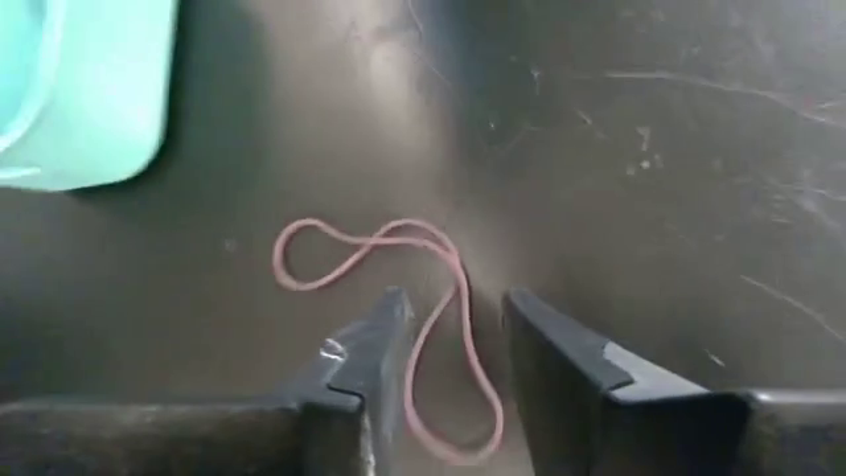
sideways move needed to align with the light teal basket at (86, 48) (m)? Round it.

0.14 m to the left

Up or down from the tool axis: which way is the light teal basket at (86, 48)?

up

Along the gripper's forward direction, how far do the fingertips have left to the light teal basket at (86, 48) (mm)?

88 mm

